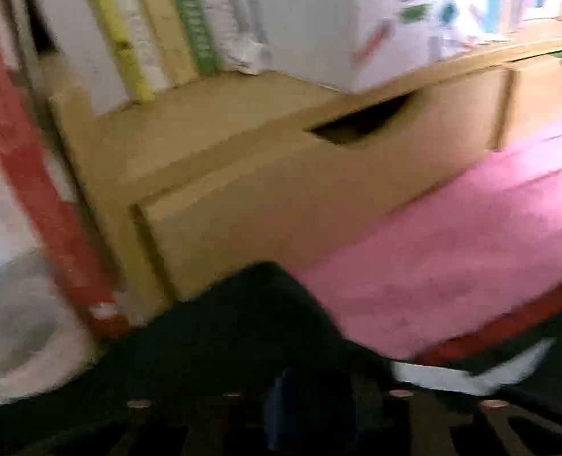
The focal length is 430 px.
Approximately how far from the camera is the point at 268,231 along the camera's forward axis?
18.7 cm

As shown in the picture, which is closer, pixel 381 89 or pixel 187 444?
pixel 187 444

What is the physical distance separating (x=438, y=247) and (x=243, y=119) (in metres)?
0.111

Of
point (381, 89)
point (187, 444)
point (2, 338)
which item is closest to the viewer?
point (187, 444)

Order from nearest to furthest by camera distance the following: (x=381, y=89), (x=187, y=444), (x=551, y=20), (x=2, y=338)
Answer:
1. (x=187, y=444)
2. (x=2, y=338)
3. (x=381, y=89)
4. (x=551, y=20)

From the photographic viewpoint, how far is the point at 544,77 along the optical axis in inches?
10.77

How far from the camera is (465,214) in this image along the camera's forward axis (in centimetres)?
21.8

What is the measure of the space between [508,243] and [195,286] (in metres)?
0.155

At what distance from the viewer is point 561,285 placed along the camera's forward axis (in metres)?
0.179

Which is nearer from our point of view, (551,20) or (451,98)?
(451,98)

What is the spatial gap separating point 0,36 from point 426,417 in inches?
6.31

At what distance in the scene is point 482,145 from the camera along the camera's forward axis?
0.857 feet

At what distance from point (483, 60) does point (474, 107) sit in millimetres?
30

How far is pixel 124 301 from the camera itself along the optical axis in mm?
163

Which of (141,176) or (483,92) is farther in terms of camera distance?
(483,92)

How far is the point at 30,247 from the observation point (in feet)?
0.474

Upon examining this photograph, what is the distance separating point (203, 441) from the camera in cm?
7.3

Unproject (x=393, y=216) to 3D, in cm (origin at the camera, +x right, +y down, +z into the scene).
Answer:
(5.9, -0.7, 22.3)

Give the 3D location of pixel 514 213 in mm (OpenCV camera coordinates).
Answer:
(129, -10, 216)

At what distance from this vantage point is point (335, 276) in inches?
7.68

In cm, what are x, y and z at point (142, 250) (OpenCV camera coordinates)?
(-5.3, 0.8, 16.1)

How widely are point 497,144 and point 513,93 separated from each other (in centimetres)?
3.9

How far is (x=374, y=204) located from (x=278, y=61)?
8.7 centimetres
